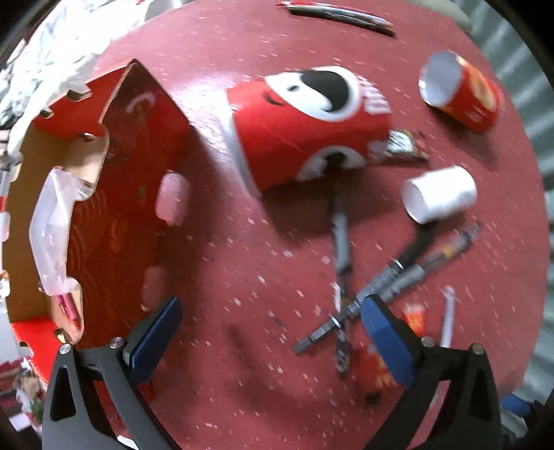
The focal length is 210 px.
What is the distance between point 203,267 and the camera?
0.475 feet

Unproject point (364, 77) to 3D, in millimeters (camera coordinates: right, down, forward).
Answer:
(81, -141, 136)

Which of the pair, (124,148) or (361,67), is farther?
(361,67)

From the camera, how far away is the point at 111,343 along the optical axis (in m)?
0.061

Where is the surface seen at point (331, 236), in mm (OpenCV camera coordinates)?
(39, 0, 136)

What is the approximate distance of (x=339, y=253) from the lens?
0.431ft

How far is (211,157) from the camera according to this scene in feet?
0.484

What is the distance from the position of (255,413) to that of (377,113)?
227 millimetres

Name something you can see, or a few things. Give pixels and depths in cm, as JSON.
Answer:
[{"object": "white bottle", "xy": [438, 194], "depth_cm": 10.0}, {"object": "open red box", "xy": [114, 194], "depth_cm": 9.8}, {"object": "tipped red can", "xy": [305, 128], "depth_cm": 8.1}]

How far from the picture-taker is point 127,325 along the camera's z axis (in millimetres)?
124

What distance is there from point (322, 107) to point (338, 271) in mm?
98

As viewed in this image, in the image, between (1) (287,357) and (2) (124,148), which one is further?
(1) (287,357)

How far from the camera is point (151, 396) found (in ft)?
0.474

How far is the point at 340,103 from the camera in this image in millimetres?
76

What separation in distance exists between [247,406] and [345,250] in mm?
151

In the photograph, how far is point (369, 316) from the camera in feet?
0.309

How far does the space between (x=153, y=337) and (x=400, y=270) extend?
0.148 metres

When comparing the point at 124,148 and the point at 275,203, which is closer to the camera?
the point at 124,148
